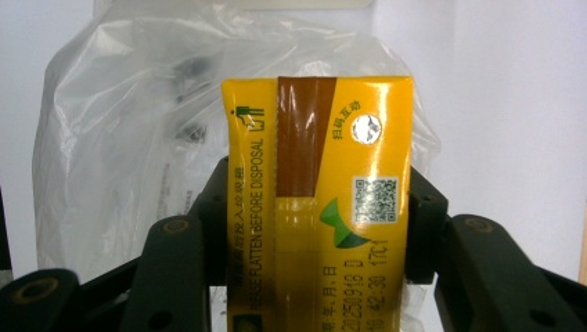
1. Quick sanity check: pixel (554, 264) more than 50 centimetres out from the camera? Answer yes or no.
No
2. Need depth of the yellow drink carton at (319, 201) from the camera. Measure in centimeters.
About 6.7 centimetres
3. How far does the camera sit from pixel (302, 255)? Measure in centimeters.
About 6.8 centimetres
4. distance from camera to pixel (265, 165)? Measure in centimeters.
About 6.9 centimetres
